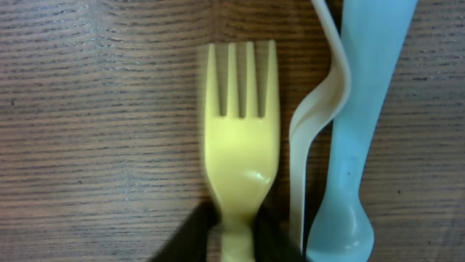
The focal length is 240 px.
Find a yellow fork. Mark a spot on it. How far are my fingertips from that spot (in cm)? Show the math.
Where the fingertips would meet: at (230, 215), depth ≈ 9.5 cm
Yellow fork: at (241, 141), depth ≈ 7.8 cm
Forward = object depth − fingertip depth = 7.8 − 9.5 = -1.7 cm
Right of the fingertips ≈ 0.4 cm
Down from the fingertips ≈ -3.0 cm
Straight-line distance = √(forward² + right² + down²) = √((-1.7)² + 0.4² + (-3.0)²) = 3.5 cm
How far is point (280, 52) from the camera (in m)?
0.075
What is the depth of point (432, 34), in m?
0.073
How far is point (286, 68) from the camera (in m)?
0.077
